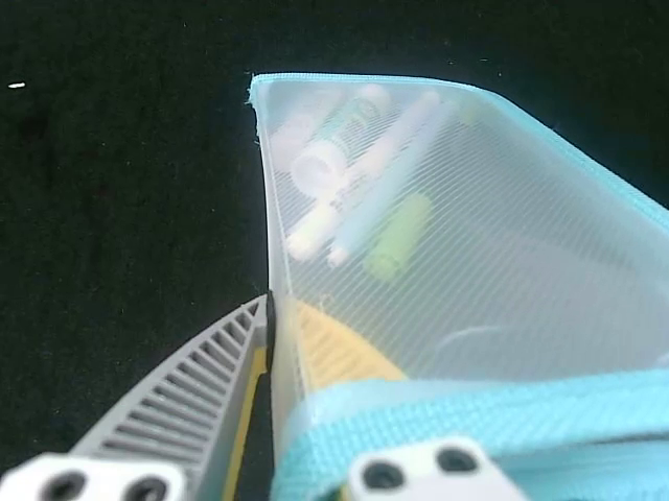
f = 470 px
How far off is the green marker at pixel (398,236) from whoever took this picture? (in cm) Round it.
roughly 23 cm
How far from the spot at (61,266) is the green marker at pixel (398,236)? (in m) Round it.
roughly 0.16 m
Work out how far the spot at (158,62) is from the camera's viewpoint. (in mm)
roughly 244 mm
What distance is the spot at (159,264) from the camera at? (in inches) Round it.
roughly 9 in
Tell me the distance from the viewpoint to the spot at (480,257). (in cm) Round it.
roughly 23 cm
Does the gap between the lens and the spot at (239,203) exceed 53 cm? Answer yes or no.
no
